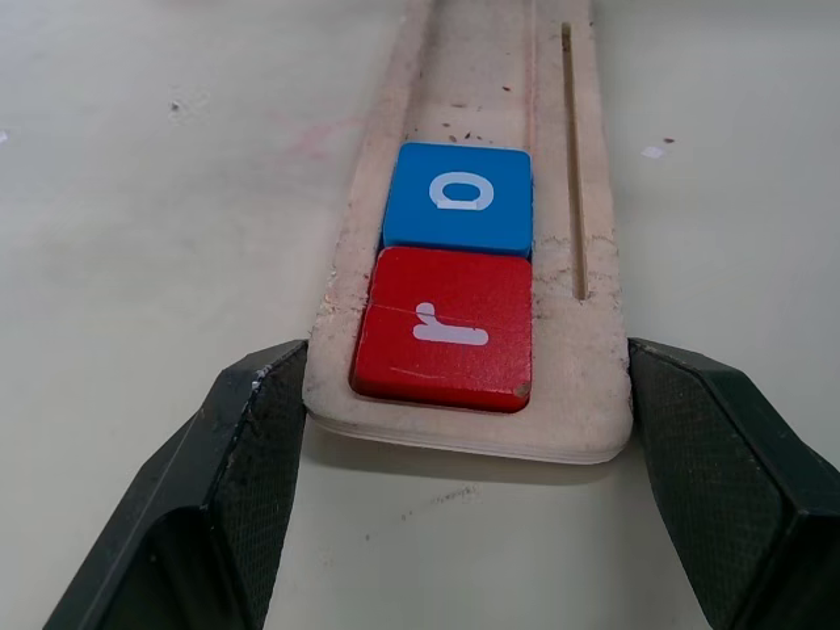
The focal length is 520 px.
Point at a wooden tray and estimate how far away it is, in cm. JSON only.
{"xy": [486, 72], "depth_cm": 14.1}
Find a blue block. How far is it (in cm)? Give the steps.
Location: (460, 197)
Edges: (390, 193), (531, 204)
Apparent size = √((531 − 390)² + (204 − 193)²) = 141 px
Actual size ≈ 3.0 cm
Distance from the camera = focal length × actual size / apparent size = 520 × 3.0 / 141 = 11.1 cm
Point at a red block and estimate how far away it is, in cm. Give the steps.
Location: (444, 340)
Edges: (365, 318), (530, 337)
Apparent size = √((530 − 365)² + (337 − 318)²) = 166 px
Actual size ≈ 3.0 cm
Distance from the camera = focal length × actual size / apparent size = 520 × 3.0 / 166 = 9.4 cm
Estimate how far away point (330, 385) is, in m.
0.093
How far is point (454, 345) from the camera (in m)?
0.089
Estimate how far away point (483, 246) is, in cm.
10.0
